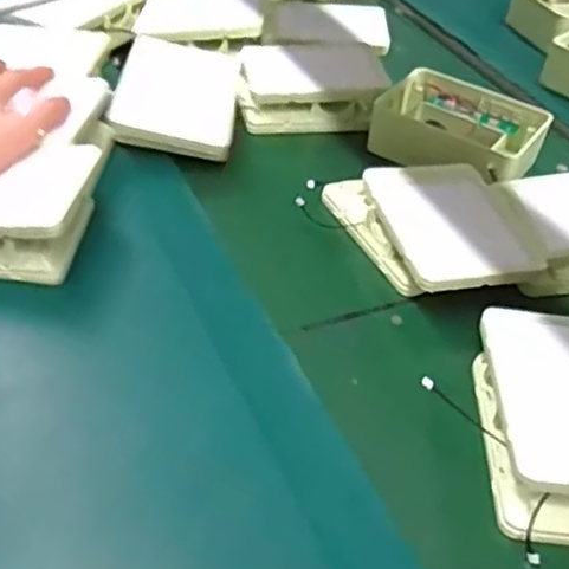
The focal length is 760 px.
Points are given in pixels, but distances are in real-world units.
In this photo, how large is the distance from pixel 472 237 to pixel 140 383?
10.41 inches

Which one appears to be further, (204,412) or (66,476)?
(204,412)

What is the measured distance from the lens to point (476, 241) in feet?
1.854

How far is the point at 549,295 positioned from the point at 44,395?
383 mm

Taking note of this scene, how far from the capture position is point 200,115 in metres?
0.674

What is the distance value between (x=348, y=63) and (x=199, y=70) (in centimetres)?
16.4

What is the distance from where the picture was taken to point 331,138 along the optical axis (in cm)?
74.2

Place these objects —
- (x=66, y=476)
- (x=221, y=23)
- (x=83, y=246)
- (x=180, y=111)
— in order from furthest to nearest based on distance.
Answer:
1. (x=221, y=23)
2. (x=180, y=111)
3. (x=83, y=246)
4. (x=66, y=476)

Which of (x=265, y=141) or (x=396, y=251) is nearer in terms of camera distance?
(x=396, y=251)

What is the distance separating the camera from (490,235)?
1.874ft

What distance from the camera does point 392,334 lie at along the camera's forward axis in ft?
1.794

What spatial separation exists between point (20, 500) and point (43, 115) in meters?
0.296

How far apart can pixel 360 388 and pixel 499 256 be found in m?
0.147

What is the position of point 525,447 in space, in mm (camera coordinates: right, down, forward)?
(135, 92, 431)

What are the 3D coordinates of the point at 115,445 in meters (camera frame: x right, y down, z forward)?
(-0.102, 0.097, 0.455)

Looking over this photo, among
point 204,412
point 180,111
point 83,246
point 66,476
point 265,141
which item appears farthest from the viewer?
point 265,141

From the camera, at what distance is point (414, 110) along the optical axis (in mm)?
728

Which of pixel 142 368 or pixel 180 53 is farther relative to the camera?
pixel 180 53

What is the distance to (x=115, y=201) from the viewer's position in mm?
609

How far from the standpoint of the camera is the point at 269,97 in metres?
0.722

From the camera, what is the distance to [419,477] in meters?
0.454

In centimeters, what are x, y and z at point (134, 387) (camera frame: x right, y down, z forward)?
(-9.6, 6.6, 48.5)

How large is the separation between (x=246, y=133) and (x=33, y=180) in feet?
0.798
